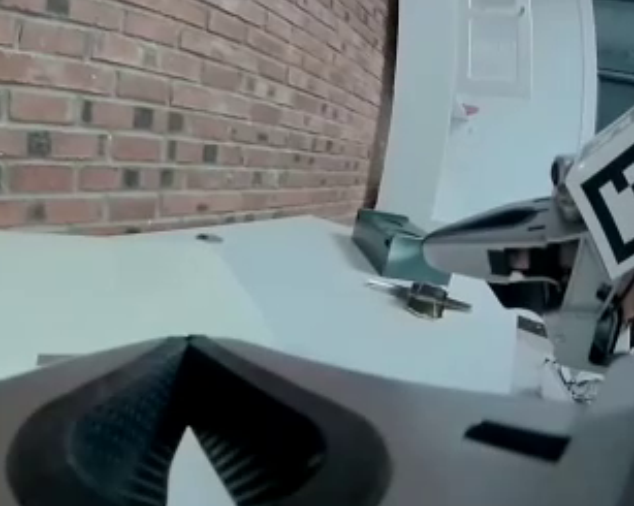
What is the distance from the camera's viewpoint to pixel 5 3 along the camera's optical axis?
0.193 meters

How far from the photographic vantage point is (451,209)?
55.71 inches

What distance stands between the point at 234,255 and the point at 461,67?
1204 mm

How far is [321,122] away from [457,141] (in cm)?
70.1

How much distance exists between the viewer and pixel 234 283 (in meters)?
0.311

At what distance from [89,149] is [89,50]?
173 mm

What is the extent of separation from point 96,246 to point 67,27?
36.5 cm

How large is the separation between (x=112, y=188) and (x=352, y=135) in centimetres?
96.3

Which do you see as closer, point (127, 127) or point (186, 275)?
point (186, 275)

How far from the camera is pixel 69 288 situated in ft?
0.677

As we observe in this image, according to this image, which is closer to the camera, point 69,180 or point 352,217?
point 69,180

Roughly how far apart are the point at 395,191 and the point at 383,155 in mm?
270

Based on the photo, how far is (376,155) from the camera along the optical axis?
1491mm

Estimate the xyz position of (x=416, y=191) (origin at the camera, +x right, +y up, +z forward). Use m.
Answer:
(0.420, 0.245, 1.367)

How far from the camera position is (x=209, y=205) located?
0.690 m

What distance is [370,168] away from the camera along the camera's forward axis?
1.464 m

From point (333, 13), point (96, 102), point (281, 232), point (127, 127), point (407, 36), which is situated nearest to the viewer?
point (96, 102)

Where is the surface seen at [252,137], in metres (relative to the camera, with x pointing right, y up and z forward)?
(-0.147, 0.288, 0.742)

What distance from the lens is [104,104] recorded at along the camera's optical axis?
393mm

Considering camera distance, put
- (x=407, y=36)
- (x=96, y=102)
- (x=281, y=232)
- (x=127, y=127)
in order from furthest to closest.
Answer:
(x=407, y=36) > (x=281, y=232) > (x=127, y=127) > (x=96, y=102)

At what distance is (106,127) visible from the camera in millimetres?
412

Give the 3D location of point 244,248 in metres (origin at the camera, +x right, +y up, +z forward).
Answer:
(-0.138, 0.006, 0.610)

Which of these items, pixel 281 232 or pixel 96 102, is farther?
pixel 281 232
